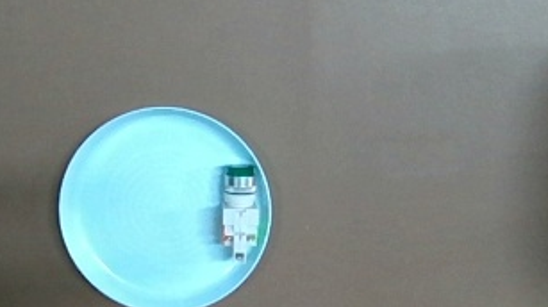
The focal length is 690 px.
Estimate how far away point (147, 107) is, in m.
0.600
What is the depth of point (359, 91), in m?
0.600
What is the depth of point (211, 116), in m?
0.604
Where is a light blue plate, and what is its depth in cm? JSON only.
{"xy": [140, 195], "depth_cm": 61.3}
